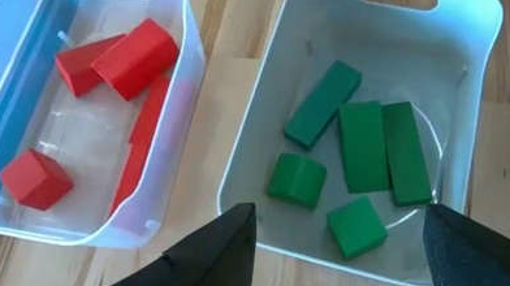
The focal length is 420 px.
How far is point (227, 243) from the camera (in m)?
0.080
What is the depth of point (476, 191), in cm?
30.7
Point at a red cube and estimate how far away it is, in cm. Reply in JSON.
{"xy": [35, 180], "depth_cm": 29.7}
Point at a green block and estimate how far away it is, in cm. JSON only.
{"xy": [338, 83], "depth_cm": 32.6}
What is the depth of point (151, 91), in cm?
33.9
